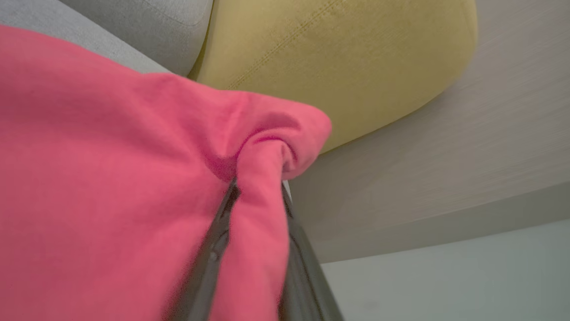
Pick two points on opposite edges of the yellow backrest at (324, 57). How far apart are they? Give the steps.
Actual size ≈ 45.6 cm
Edges: (198, 57), (470, 57)
Size in the image = 470 - 198 = 272 px
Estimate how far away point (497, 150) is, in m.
0.353
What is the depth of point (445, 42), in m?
0.337
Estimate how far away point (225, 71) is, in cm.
41.1
